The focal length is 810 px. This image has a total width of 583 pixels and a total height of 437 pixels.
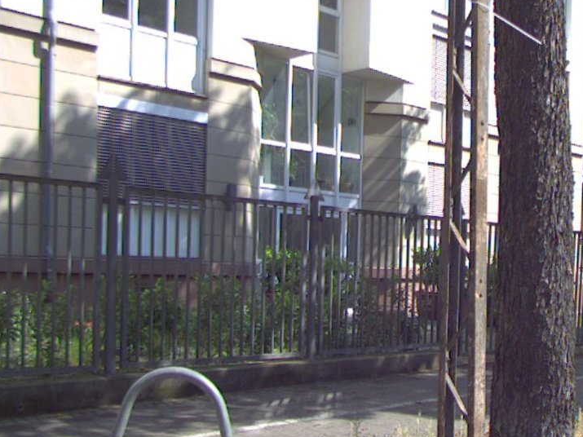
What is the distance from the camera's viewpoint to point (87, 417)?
7.01m

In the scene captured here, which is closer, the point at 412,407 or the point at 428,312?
the point at 412,407

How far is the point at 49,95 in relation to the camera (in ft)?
44.3

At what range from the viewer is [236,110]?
15856 mm

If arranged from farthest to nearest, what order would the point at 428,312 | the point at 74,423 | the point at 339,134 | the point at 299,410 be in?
the point at 339,134
the point at 428,312
the point at 299,410
the point at 74,423

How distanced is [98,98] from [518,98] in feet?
33.4

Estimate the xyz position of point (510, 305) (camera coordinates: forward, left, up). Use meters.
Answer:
(5.20, -1.45, -0.55)

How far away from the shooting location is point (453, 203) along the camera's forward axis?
469 cm

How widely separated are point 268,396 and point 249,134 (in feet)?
28.2

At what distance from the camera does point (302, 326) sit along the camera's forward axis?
32.8 feet

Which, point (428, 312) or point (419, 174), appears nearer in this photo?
point (428, 312)

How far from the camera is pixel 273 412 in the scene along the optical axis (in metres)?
7.28

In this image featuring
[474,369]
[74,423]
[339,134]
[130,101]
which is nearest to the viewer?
[474,369]

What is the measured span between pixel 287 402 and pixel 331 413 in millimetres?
606

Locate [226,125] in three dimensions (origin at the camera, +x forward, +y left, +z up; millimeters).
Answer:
(15693, 1179, 1675)

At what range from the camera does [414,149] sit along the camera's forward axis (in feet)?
62.0

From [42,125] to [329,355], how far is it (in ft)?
21.7

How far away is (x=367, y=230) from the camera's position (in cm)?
990

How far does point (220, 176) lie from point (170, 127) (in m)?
1.73

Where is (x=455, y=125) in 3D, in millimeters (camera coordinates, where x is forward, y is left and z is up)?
(4700, -964, 519)

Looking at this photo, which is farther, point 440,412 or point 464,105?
point 440,412

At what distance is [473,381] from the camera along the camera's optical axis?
14.7 feet

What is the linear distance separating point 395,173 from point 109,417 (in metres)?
12.5
